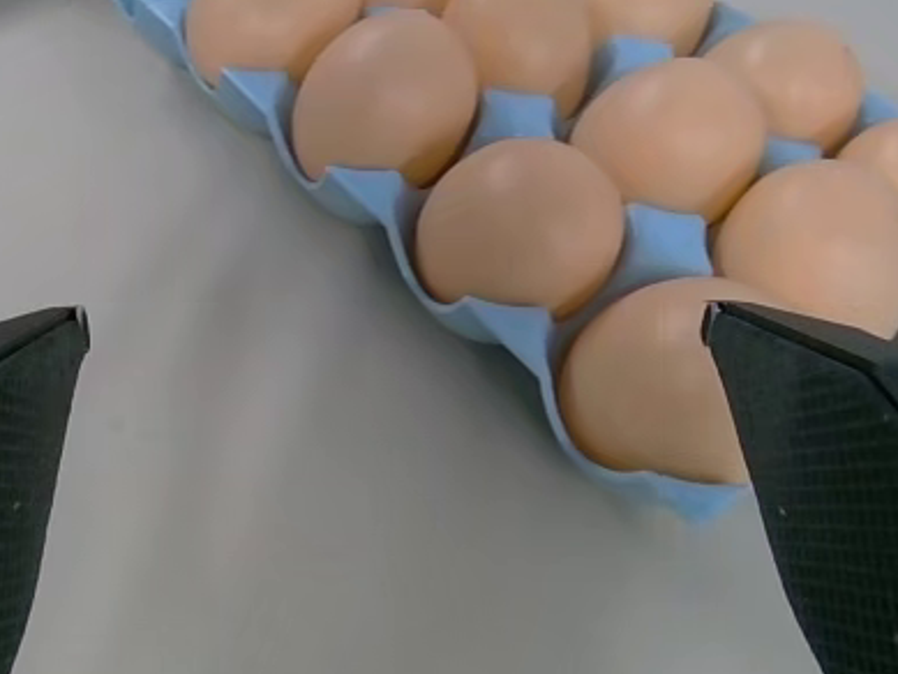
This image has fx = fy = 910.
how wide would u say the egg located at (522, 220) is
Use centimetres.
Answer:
4.3
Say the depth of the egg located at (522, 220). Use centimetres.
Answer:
18.6
